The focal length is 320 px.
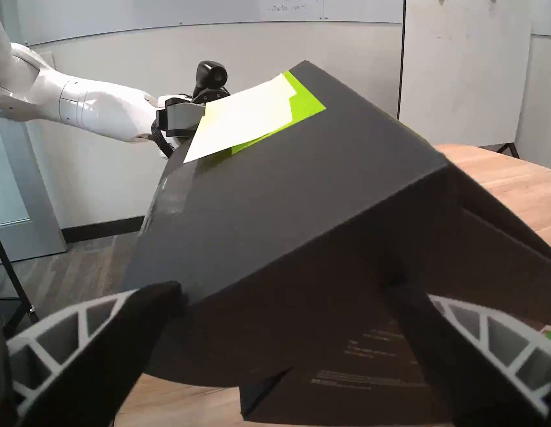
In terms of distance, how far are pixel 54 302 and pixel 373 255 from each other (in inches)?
72.32

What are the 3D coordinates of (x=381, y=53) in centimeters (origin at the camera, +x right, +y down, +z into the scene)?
(72.2, -108.8, 201.5)

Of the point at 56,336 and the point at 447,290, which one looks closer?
the point at 56,336

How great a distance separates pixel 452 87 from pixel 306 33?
107.1cm

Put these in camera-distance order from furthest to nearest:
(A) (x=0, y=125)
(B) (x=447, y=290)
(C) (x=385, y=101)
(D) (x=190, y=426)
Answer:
1. (C) (x=385, y=101)
2. (A) (x=0, y=125)
3. (D) (x=190, y=426)
4. (B) (x=447, y=290)

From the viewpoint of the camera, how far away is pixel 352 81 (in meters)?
2.050

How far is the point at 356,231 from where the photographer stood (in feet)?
0.320

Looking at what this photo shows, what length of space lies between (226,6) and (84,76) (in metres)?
0.885

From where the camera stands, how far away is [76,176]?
1830 mm

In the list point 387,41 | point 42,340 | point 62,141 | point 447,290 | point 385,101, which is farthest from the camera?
point 385,101

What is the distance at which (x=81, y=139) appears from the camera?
174.6 cm

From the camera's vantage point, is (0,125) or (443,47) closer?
(0,125)

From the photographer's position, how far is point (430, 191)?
0.093m

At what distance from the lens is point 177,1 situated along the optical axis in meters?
1.558

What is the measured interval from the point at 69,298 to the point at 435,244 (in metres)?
1.828

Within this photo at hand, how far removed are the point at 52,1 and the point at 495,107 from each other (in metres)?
2.967

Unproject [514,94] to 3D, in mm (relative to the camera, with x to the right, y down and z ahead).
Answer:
(1850, -913, 2144)

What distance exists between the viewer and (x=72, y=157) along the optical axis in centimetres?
177.3

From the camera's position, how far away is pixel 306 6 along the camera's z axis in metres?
1.774

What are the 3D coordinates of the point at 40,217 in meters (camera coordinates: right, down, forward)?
(-1.394, 0.030, 1.730)

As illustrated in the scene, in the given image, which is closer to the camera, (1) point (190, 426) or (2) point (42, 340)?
(2) point (42, 340)

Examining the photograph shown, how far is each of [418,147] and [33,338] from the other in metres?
0.121

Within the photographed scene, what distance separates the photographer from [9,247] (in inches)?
68.97
